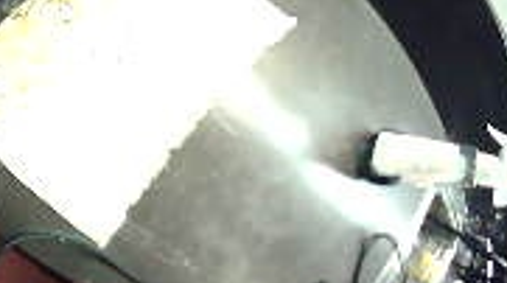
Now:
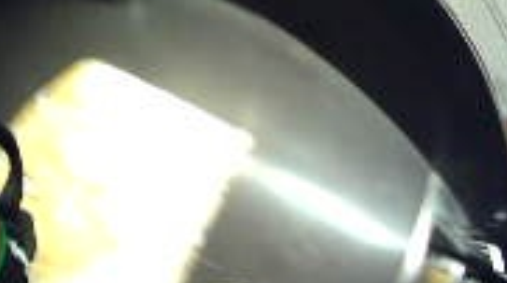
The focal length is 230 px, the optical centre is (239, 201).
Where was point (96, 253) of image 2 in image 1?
[109, 77]
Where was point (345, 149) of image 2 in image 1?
[375, 79]
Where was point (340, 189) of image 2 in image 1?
[364, 108]
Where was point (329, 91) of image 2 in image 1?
[369, 29]
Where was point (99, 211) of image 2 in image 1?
[131, 38]
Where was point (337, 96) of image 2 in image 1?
[376, 37]
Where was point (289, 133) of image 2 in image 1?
[330, 41]
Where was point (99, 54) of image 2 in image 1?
out of view
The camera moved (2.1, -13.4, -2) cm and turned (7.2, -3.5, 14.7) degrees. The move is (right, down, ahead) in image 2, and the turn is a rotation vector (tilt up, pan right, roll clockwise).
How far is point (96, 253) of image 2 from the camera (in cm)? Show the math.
Match in image 1: (109, 77)
Lens distortion: too large to triangulate
Depth by eye ≈ 24.3 cm
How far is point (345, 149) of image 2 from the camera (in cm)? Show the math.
Match in image 1: (375, 79)
Lens distortion: too large to triangulate
Depth by eye ≈ 33.6 cm
